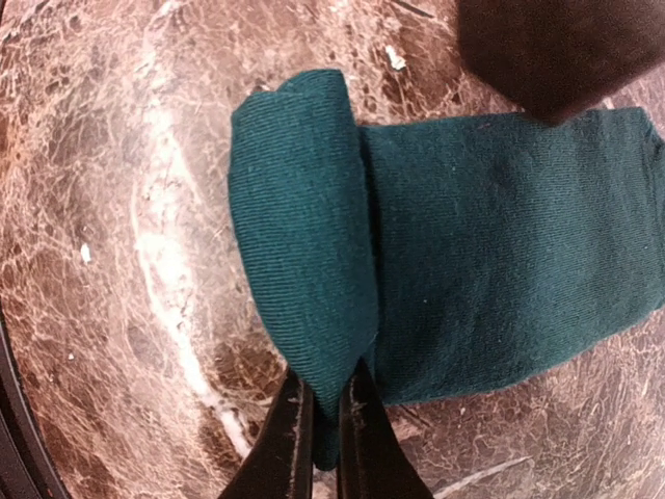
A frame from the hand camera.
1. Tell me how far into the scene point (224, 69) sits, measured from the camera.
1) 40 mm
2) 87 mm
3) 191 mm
2
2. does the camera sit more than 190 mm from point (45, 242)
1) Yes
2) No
2
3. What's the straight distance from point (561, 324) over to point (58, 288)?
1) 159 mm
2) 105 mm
1
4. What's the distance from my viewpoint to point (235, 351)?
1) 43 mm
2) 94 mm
2
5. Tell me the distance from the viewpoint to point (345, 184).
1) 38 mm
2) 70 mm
2
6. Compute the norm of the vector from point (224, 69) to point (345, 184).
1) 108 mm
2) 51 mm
2
